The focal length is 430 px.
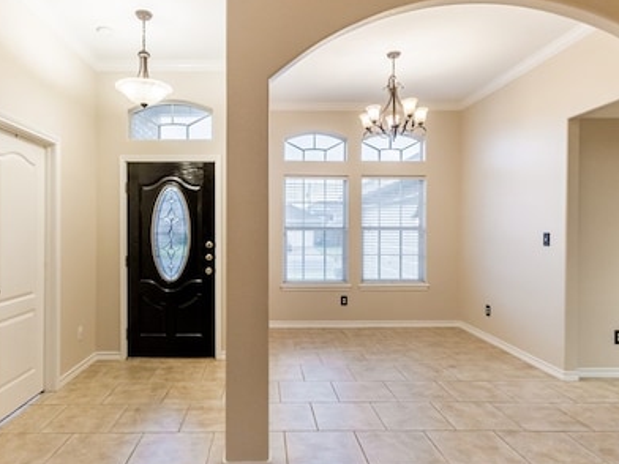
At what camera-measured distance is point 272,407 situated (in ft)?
10.7

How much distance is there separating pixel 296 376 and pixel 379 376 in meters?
0.78

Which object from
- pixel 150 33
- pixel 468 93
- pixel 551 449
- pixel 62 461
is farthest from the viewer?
pixel 468 93

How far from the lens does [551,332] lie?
4589 millimetres

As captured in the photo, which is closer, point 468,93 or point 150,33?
point 150,33

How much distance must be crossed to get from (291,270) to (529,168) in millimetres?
3057

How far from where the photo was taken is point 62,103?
3541 millimetres

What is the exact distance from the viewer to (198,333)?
4453 mm

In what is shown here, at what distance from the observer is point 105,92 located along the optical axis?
14.1 feet

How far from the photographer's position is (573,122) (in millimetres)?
4413

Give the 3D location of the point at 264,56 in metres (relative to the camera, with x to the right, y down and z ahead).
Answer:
(-0.26, -0.94, 2.33)

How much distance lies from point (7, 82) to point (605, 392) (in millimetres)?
5327

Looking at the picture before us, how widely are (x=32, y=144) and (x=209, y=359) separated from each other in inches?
105

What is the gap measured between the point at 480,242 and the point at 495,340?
1216 mm

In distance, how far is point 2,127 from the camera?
277 cm

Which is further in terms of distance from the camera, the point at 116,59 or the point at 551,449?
the point at 116,59

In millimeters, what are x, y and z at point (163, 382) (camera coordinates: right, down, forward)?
(-1321, 1350, 3691)

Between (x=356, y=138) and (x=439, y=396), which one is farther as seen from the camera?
(x=356, y=138)

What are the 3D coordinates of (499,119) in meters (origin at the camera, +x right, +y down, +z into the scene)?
(2.16, -1.32, 5.54)

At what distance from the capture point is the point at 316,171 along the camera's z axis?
618 cm

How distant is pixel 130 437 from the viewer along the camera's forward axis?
2.65 m

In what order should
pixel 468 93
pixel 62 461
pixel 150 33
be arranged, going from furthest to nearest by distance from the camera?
pixel 468 93, pixel 150 33, pixel 62 461

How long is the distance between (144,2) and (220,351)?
10.8 feet
